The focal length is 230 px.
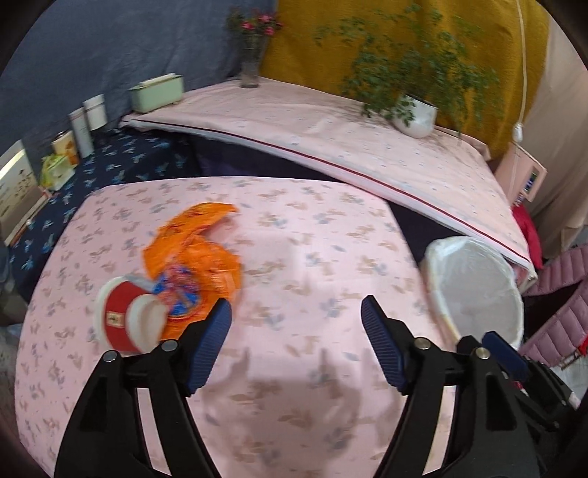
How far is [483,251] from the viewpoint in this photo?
342mm

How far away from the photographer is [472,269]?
0.373m

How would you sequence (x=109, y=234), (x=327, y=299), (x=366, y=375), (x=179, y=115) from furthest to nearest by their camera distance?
1. (x=179, y=115)
2. (x=109, y=234)
3. (x=327, y=299)
4. (x=366, y=375)

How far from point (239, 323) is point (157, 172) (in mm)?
592

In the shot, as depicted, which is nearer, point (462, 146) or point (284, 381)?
point (284, 381)

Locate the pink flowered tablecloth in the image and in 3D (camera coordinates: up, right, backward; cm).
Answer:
(312,257), at (-2.6, 2.5, -30.9)

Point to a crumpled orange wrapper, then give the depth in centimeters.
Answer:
(200, 254), 23.9 centimeters

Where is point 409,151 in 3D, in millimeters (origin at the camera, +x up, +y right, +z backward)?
(248, 328, -552)

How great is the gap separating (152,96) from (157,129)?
0.135 meters

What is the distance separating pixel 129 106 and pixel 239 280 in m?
0.909

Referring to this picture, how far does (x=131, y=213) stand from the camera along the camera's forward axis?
334mm

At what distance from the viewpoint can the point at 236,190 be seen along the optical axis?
391 millimetres

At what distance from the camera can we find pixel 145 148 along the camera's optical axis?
55.1cm

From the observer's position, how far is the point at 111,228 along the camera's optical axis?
308 mm

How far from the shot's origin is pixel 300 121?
57.9cm

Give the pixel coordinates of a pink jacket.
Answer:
(562, 326)

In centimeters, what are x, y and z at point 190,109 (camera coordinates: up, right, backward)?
(43.4, -35.0, -61.4)

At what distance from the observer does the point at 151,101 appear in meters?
0.571

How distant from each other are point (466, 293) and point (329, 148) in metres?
0.451

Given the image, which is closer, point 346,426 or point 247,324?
point 346,426
